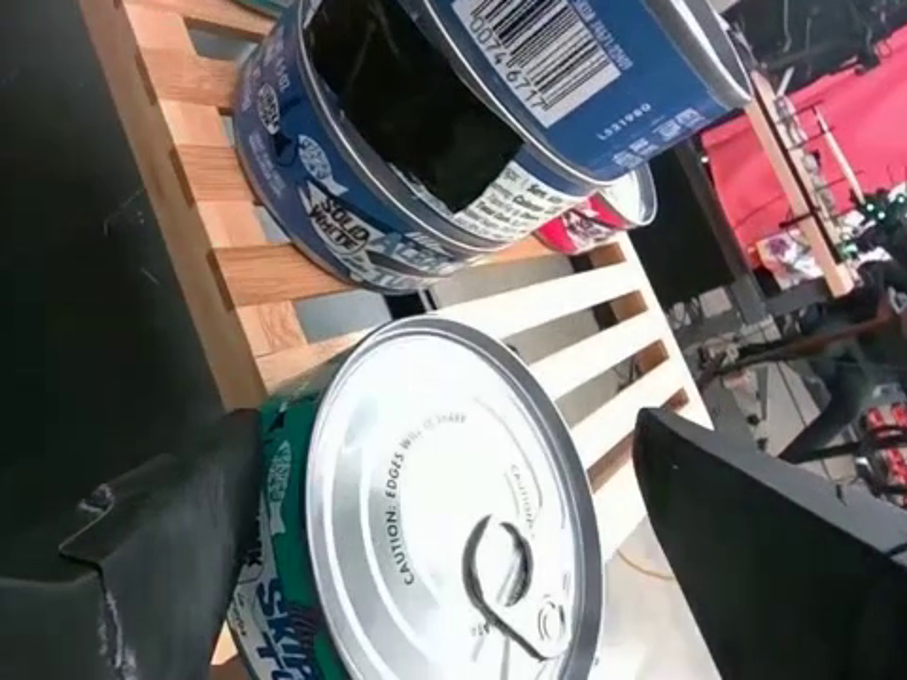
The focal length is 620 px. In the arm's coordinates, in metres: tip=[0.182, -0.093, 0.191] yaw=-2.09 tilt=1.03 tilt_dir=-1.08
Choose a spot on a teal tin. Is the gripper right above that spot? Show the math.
Teal tin: at (427, 510)
Going straight down, the gripper lands at: (399, 457)
Offset right in the image ≈ 0.007 m
Offset up in the image ≈ -0.010 m
Image right, in the arm's axes = (cos(yaw), sin(yaw)) = (cos(-2.09), sin(-2.09)) = (-0.496, -0.868)
Image up, in the arm's axes = (-sin(yaw), cos(yaw)) = (0.868, -0.496)
Move = offset right × image right + offset up × image up = 0.007 × (-0.496, -0.868) + (-0.010) × (0.868, -0.496) = (-0.012, -0.001) m
New position = tip + move = (0.182, -0.093) + (-0.012, -0.001) = (0.170, -0.094) m
Length of the move = √((-0.012)² + (-0.001)²) = 0.012 m
Lined up (within 0.02 m)? 0.012 < 0.02, so yes
